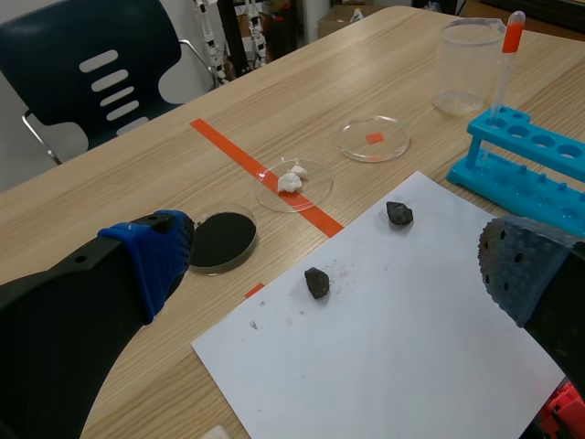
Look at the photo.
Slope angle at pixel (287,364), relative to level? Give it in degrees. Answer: Approx. 0°.
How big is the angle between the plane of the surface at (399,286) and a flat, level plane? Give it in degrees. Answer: Approx. 0°.
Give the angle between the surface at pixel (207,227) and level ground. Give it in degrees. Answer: Approx. 5°.
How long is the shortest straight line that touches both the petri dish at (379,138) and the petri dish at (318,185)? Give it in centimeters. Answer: Approx. 3.5 cm.
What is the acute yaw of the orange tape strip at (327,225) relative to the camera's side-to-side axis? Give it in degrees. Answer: Approx. 52°.
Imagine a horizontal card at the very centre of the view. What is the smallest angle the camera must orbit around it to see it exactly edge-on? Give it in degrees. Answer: Approx. 46°.
